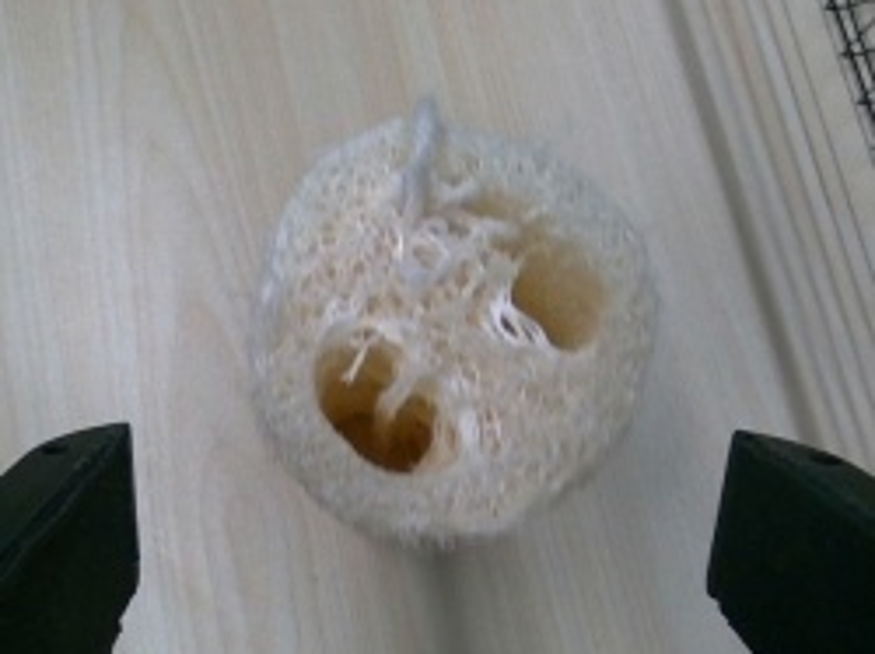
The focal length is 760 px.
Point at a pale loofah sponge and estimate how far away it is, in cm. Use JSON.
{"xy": [456, 320], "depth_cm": 11.0}
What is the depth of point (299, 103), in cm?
20.2
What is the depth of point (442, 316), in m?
0.110
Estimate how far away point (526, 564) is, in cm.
18.3
